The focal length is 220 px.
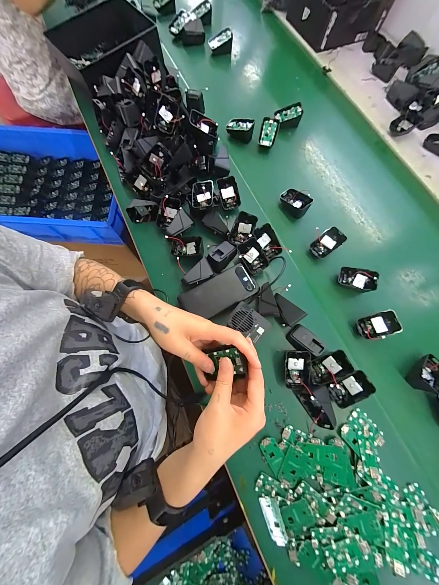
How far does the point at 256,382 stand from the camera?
0.26m

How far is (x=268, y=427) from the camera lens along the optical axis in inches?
15.51

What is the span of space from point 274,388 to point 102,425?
29.4 cm

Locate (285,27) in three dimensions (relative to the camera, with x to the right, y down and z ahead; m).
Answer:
(0.221, -0.887, 0.733)

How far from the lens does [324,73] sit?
66.6cm

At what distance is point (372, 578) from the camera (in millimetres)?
334

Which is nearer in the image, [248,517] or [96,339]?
[96,339]

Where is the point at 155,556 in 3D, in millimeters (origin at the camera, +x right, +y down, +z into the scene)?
(-126, 522, 433)

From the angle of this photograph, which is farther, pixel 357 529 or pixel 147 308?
pixel 357 529

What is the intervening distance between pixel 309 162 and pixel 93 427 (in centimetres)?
68.4

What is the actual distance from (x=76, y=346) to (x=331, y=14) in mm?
1012

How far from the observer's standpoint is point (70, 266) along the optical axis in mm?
348

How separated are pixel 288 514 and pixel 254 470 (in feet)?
0.25

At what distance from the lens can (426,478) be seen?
0.38 m

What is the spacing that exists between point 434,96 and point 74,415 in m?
1.05

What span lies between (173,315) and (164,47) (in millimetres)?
912

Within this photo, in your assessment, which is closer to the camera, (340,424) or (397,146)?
(340,424)

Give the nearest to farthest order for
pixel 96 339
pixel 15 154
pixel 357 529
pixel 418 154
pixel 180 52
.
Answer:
pixel 96 339, pixel 357 529, pixel 418 154, pixel 180 52, pixel 15 154

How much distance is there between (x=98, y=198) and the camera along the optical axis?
2.894 feet

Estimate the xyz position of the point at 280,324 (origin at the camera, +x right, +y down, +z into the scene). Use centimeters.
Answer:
(12.1, 6.4, 43.7)

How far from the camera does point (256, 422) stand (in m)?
0.24

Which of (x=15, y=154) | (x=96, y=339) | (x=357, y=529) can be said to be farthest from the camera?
(x=15, y=154)

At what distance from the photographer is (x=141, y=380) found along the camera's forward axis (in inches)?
15.30
